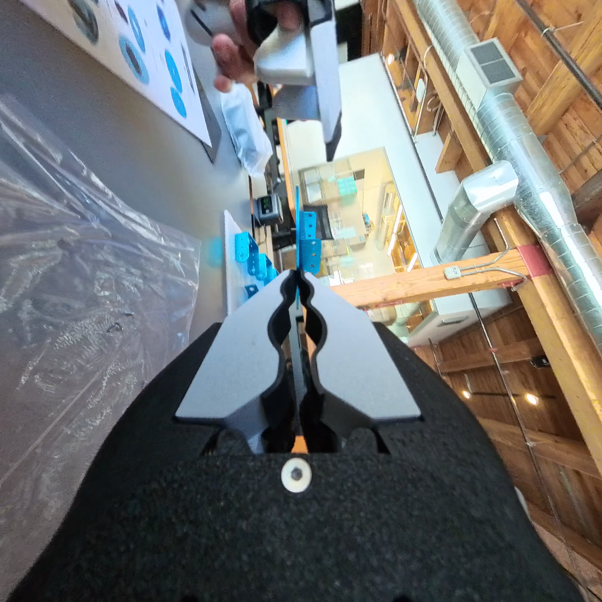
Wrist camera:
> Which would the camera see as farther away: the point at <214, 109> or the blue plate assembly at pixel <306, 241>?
the point at <214, 109>
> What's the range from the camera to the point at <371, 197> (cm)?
around 494.6 centimeters
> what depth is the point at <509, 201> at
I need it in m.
around 2.477 meters
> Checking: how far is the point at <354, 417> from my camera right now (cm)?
around 6.5 centimeters
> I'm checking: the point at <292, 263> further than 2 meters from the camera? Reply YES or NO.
YES
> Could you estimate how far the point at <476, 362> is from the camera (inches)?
around 179.0 inches
